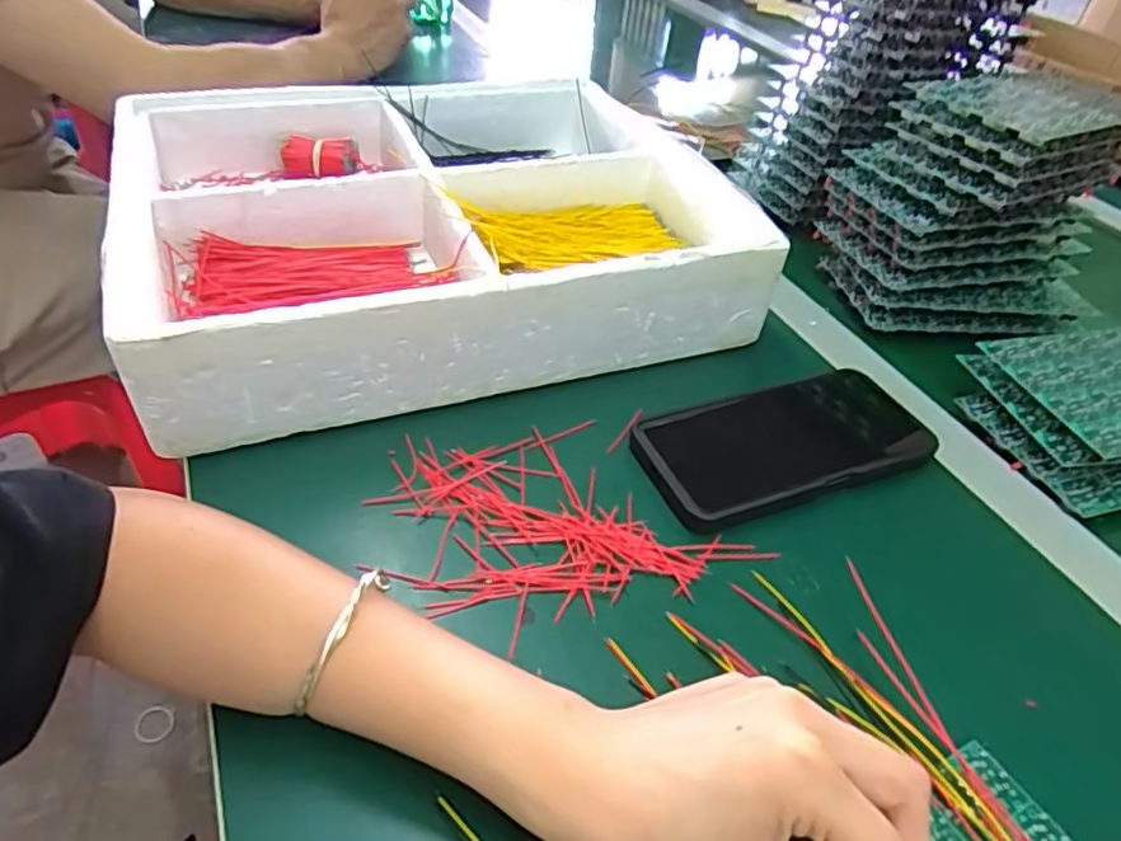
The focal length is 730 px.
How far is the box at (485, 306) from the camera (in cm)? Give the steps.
Edge pixels: (102, 277), (788, 243)
Actual span: about 48.6 cm
Span in pixels = sqrt((788 - 102)^2 + (277 - 243)^2) = 687 px
Depth = focal length * actual span / span in pixels = 730 * 48.6 / 687 = 51.6 cm
